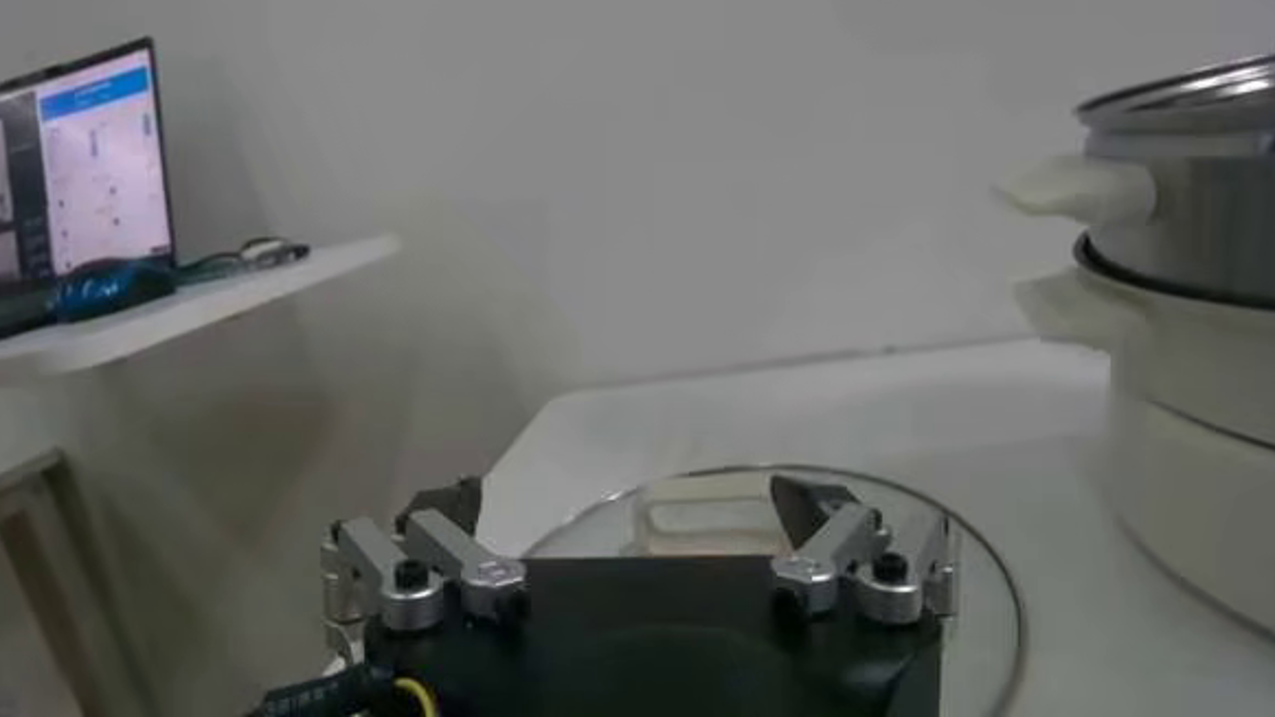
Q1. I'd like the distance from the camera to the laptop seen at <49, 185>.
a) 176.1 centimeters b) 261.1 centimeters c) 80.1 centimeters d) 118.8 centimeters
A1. c

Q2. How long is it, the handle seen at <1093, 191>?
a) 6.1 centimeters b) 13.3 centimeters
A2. a

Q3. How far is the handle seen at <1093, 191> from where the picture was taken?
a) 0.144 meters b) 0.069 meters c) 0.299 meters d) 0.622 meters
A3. c

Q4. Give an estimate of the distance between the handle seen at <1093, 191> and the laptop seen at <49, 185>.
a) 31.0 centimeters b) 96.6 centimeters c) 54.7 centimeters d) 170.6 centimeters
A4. b

